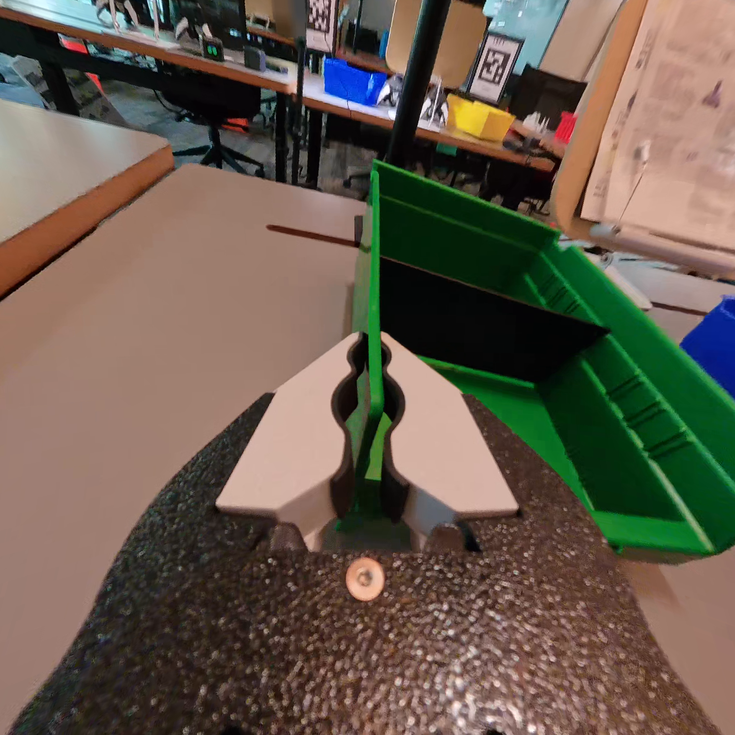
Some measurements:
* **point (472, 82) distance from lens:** 205 cm.
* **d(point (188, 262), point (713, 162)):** 60 cm.
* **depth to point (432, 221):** 32 cm.
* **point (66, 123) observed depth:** 42 cm.
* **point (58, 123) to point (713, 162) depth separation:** 5 cm.
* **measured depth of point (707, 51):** 32 cm.
